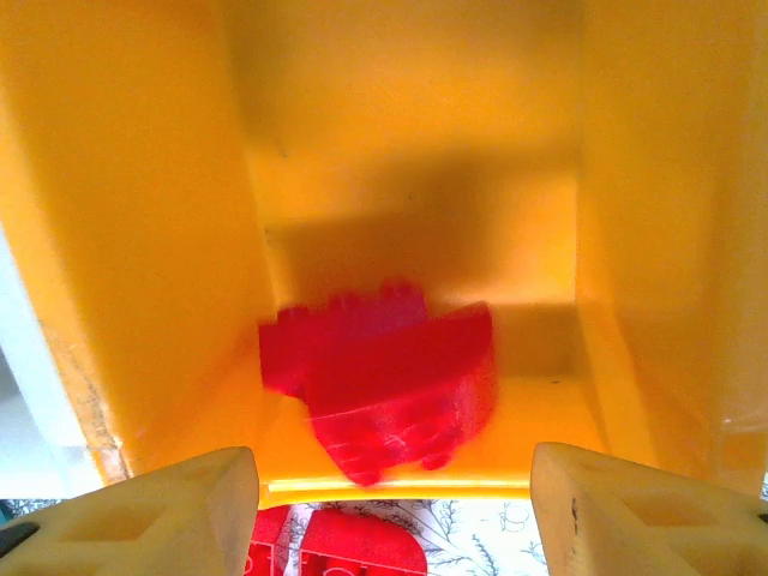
> Is the strip of image to the left of the orange-yellow bin seen at <120, 240> wider than the strip to its right?
no
> A crop window starts centred on the image; to move it farther from the orange-yellow bin seen at <120, 240>, should it slide left or right?
right
